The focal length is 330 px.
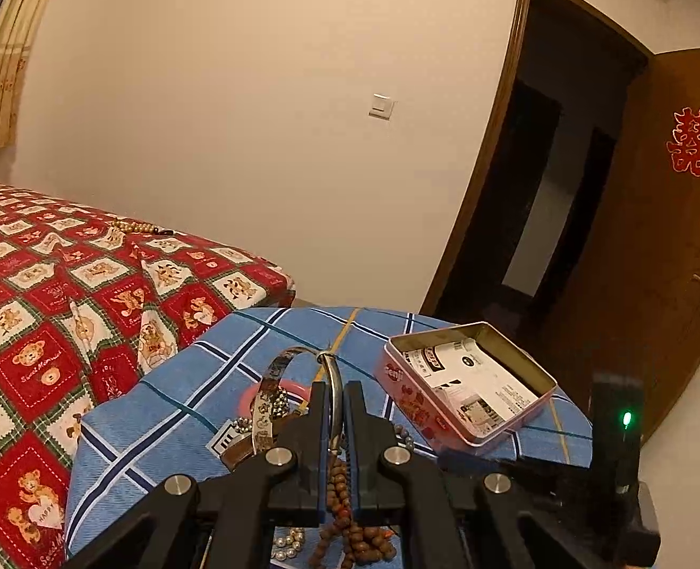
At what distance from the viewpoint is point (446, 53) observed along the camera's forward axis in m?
1.085

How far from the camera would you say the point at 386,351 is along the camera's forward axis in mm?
339

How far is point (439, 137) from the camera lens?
1.233 m

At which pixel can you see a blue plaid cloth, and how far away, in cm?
(180, 408), 21.8 cm

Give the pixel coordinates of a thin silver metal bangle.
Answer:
(335, 392)

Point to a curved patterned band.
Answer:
(270, 392)

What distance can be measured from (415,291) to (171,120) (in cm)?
144.4

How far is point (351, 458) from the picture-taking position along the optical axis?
0.079 meters

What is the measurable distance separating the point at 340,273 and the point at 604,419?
1.400m

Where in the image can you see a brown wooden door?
[664, 238]

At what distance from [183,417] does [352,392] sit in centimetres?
17.4

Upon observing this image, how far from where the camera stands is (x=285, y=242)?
146.4 centimetres

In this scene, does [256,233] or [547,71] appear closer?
[256,233]

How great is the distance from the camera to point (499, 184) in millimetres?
2694

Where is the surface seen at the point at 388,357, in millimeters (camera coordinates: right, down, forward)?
(40, 76, 335)

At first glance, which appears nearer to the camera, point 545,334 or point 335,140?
point 335,140

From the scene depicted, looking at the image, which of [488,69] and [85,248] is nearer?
[85,248]

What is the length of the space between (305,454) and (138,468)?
158 mm

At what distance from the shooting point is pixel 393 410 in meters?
0.315

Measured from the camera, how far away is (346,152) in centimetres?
129.7

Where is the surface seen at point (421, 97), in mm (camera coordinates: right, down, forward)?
(303, -779, 1176)
